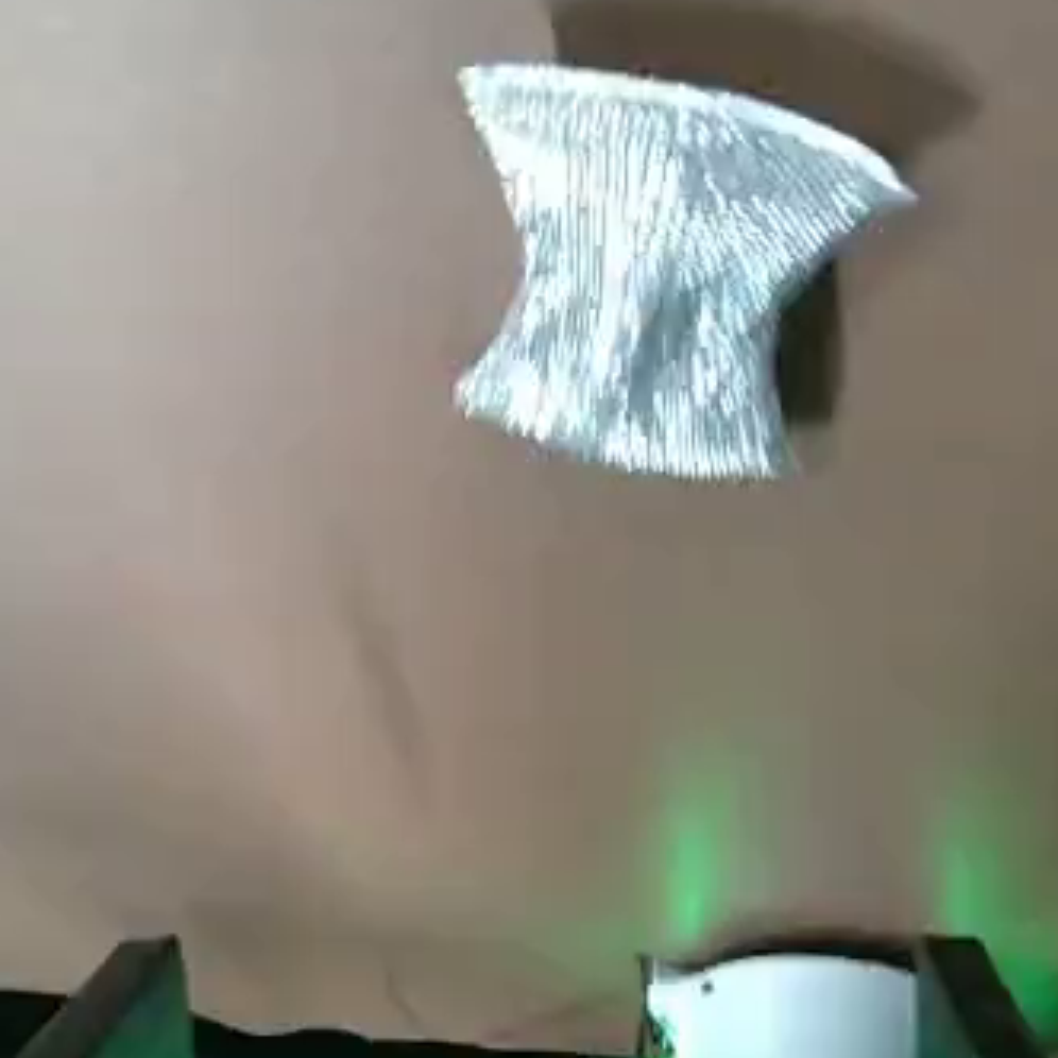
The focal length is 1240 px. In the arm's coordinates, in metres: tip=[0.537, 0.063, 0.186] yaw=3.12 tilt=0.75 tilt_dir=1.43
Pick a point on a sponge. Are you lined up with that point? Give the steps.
Sponge: pixel (661, 278)
Where the gripper would land if it went straight down: (674, 206)
Error right in the picture: about -0.003 m
Error up in the picture: about -0.020 m
Picture right, in the arm's axes = (cos(yaw), sin(yaw)) = (cos(3.12), sin(3.12)) = (-1.000, 0.022)
Picture up, in the arm's axes = (-sin(yaw), cos(yaw)) = (-0.022, -1.000)
Move = error right * picture right + error up * picture up = -0.003 * (-1.000, 0.022) + (-0.020) * (-0.022, -1.000) = (0.003, 0.020) m
Target = tip + move = (0.537, 0.063) + (0.003, 0.020) = (0.540, 0.083) m
Distance to move = sqrt(0.003^2 + 0.020^2) = 0.02022 m
Lined up (within 0.02 m)? 0.02022 >= 0.02, so no
